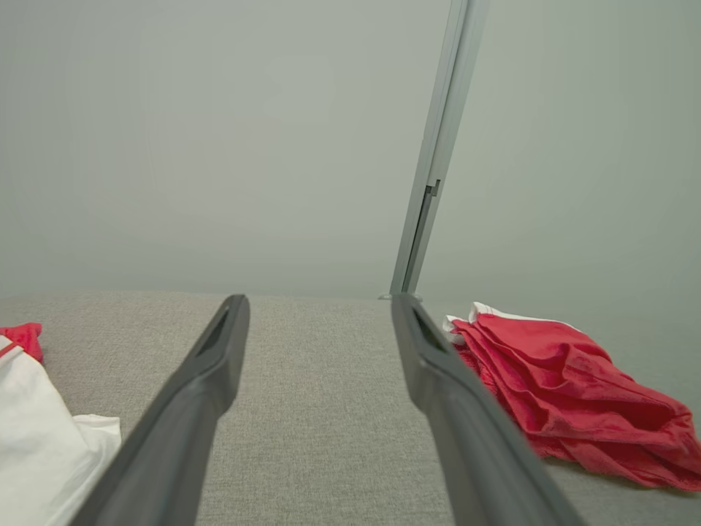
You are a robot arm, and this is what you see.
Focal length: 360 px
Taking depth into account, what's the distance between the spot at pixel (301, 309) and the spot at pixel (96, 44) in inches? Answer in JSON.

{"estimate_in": 21}

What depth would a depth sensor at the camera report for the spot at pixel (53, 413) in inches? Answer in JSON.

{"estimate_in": 7}

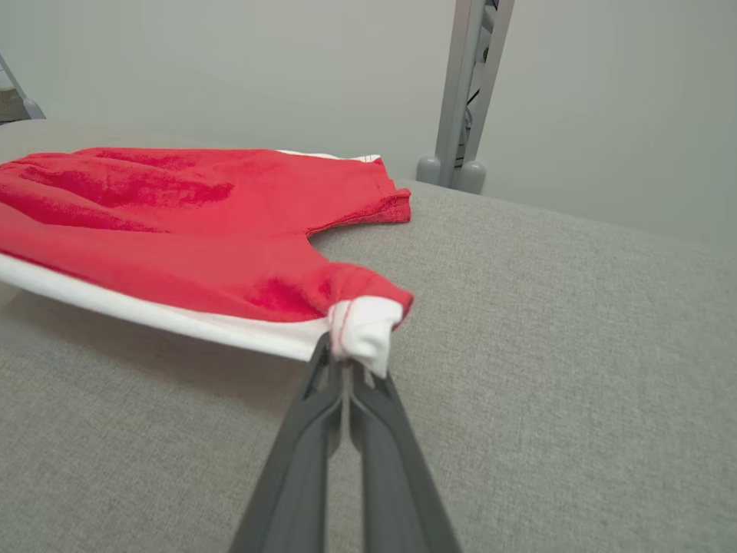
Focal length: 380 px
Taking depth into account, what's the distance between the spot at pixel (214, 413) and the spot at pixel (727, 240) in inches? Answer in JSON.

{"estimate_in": 28}

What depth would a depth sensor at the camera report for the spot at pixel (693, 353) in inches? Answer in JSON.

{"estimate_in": 10}

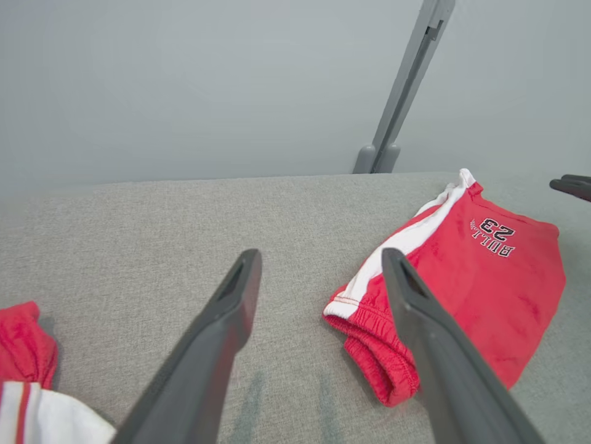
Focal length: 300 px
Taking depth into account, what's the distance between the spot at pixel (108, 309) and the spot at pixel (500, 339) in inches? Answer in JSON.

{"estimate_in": 12}

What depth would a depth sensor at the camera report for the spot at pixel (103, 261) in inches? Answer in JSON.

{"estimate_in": 11}

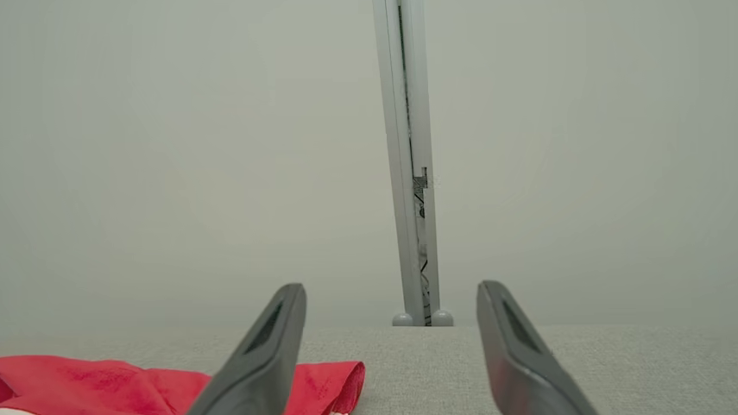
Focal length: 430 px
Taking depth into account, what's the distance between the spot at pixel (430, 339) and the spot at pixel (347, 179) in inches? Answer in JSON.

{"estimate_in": 14}

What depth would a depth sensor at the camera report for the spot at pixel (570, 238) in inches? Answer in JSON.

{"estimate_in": 26}

